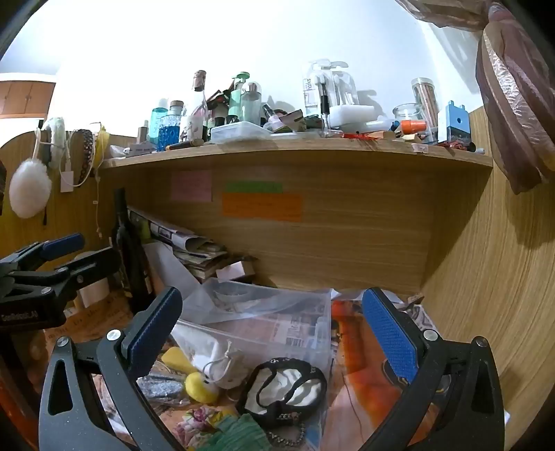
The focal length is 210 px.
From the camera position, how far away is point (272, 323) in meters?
0.41

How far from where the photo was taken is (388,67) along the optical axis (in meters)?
0.35

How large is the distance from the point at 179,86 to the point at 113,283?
0.60 m

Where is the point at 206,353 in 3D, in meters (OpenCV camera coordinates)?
(-0.086, 0.160, 0.234)

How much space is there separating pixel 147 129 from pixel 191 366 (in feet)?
1.55

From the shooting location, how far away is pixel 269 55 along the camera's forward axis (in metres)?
0.43

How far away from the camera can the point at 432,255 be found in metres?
0.38

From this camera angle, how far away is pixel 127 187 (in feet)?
1.61

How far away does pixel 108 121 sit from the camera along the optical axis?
64.7cm

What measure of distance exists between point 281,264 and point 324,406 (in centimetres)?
34.8

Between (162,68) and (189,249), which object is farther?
(162,68)

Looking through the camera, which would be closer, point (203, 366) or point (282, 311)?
point (203, 366)

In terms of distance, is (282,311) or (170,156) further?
(282,311)

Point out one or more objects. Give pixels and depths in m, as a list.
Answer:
- black-and-white cloth [288,385]: 0.219 m

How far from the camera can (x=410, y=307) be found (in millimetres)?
419

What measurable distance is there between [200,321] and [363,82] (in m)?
0.65

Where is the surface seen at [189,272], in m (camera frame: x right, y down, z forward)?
(-0.186, 0.096, 0.448)

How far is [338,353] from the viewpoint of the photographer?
32.1 cm
